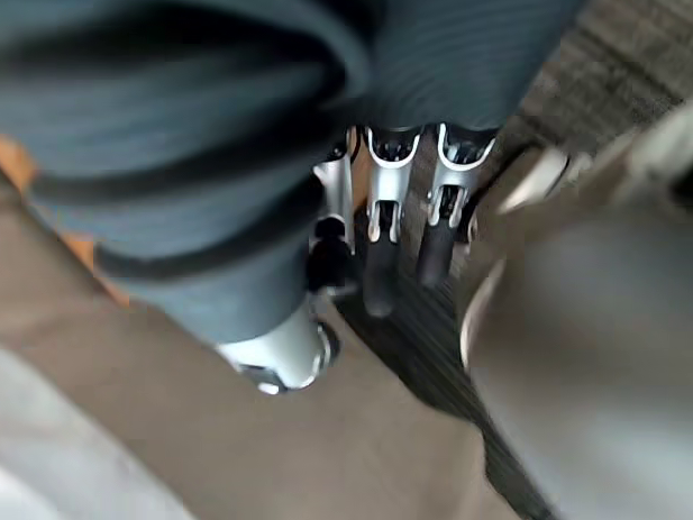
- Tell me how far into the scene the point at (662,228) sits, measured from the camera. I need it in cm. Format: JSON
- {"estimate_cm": 11.1}
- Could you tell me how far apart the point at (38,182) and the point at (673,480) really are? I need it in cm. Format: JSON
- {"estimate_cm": 16.0}
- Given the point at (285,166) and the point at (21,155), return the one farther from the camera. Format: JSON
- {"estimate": "point at (21,155)"}
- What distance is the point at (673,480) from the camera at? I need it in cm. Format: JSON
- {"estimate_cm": 8.7}
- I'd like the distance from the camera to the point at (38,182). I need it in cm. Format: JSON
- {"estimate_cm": 5.9}
